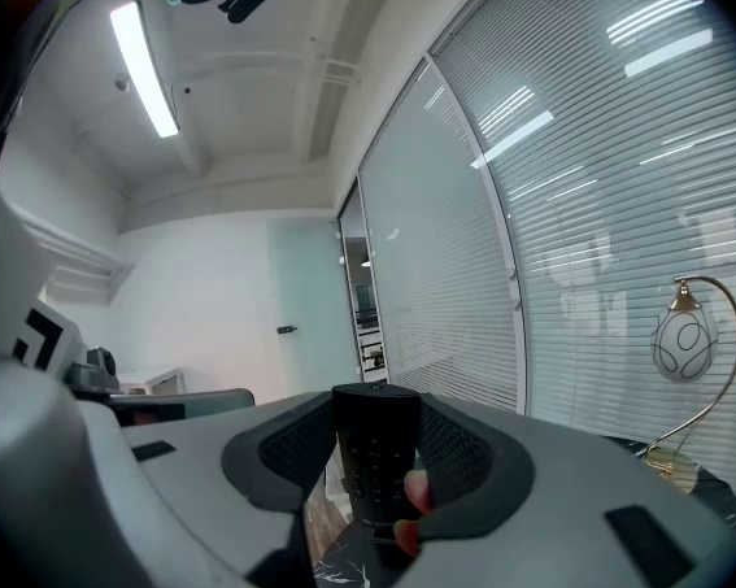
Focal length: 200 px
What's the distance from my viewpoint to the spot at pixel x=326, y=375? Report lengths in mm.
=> About 2222 mm.
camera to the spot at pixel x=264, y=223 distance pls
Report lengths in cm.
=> About 218.0 cm.
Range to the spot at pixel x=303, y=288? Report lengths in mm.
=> About 2247 mm.
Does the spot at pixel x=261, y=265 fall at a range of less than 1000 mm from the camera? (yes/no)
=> No.
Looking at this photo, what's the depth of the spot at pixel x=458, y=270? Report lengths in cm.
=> About 74.9 cm.
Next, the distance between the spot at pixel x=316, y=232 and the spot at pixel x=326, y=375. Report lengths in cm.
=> About 175.0 cm.
